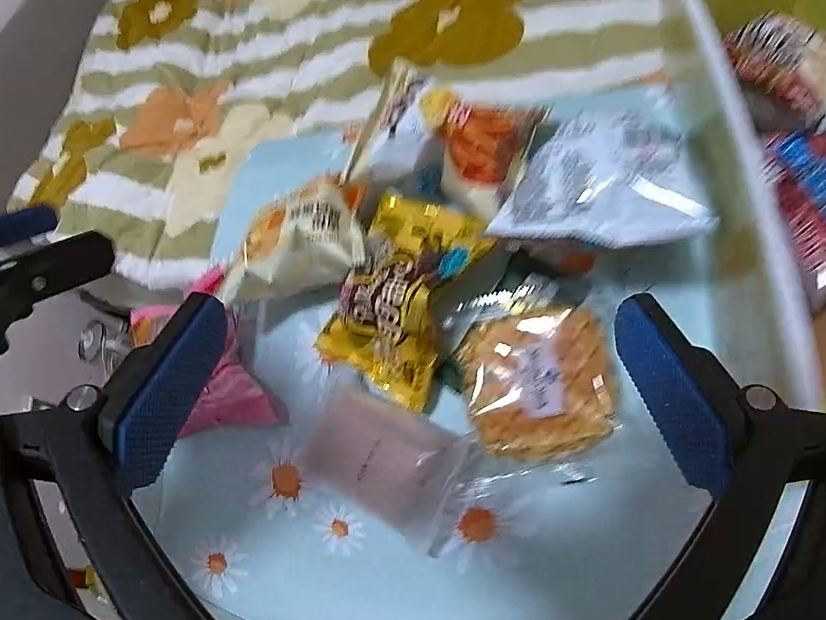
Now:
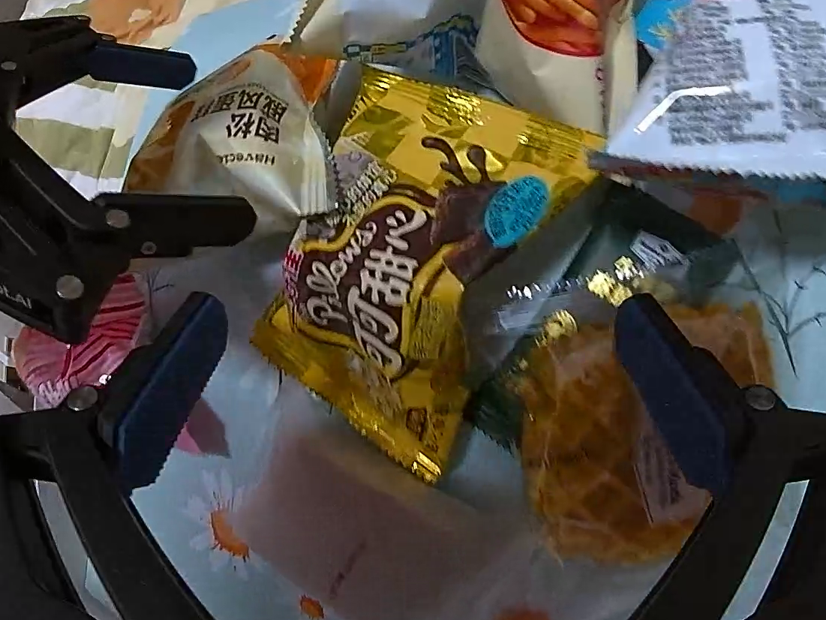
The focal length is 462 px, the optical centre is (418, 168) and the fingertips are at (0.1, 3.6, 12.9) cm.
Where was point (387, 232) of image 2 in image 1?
[394, 271]
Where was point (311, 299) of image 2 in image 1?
[356, 306]
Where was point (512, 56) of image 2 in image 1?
[457, 185]
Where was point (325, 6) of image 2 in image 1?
[361, 161]
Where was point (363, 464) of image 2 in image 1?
[379, 403]
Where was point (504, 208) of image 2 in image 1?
[449, 259]
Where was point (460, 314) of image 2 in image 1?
[428, 307]
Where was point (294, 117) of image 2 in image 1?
[345, 217]
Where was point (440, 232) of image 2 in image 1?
[418, 270]
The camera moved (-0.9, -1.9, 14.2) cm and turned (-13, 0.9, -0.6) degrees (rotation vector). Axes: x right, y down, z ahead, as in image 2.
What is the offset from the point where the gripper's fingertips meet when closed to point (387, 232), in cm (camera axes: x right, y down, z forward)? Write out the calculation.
Same point in image 1: (394, 271)
Lens distortion: small
Corrected for the turn = (394, 271) rotated by (13, -0.9, 0.6) degrees = (387, 164)
Disparity in y = 164 - 232 = -68 px
Pixels from centre = 164 - 168 = -4 px
Depth = (focal length * move down - pixels from centre * move ahead) / disparity = (462 * (-1.9) - (-4) * 14.2) / (-68) = (-877.8 - (-56.8)) / (-68) = -821 / (-68) = 12.1 cm
Right of the camera = (x - centre x) * depth / focal length = (387 - 418) * 12.1 / 462 = -0.8 cm
Down from the camera = (y - centre y) * depth / focal length = (232 - 168) * 12.1 / 462 = 1.7 cm
From the fingertips = (right, down, depth) - fingertips = (-0.8, 1.7, 12.1) - (0.1, 3.6, 12.9) = (-0.9, -1.9, -0.8) cm
If I closed now, would that point be between the fingertips? no
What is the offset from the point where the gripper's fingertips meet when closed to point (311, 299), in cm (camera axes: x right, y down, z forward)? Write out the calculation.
Same point in image 1: (356, 306)
Lens distortion: small
Corrected for the turn = (356, 306) rotated by (13, -0.9, 0.6) degrees = (350, 197)
Disparity in y = 197 - 299 = -102 px
Pixels from centre = 197 - 168 = 29 px
Depth = (focal length * move down - pixels from centre * move ahead) / disparity = (462 * (-1.9) - 29 * 14.2) / (-102) = (-877.8 - 411.8) / (-102) = -1289.6 / (-102) = 12.6 cm
Right of the camera ≈ -3.0 cm
Down from the camera ≈ 3.7 cm
From the fingertips = (right, down, depth) - fingertips = (-3.0, 3.7, 12.6) - (0.1, 3.6, 12.9) = (-3.1, 0.1, -0.3) cm
If I closed now, would that point be between the fingertips? maybe
